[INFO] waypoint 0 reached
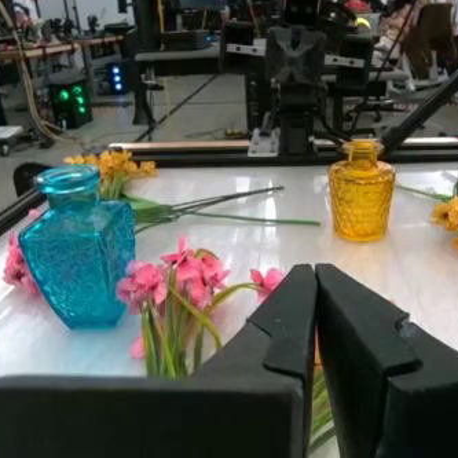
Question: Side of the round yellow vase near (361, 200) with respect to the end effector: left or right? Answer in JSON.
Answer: {"value": "right"}

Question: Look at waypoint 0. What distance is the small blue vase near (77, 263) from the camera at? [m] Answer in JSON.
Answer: {"value_m": 0.329}

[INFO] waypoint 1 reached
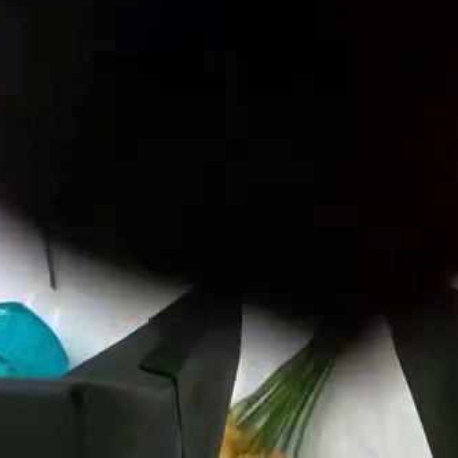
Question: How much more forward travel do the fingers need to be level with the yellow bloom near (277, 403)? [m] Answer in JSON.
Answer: {"value_m": 0.161}

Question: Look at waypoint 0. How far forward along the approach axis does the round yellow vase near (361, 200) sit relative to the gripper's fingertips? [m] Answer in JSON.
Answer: {"value_m": 0.348}

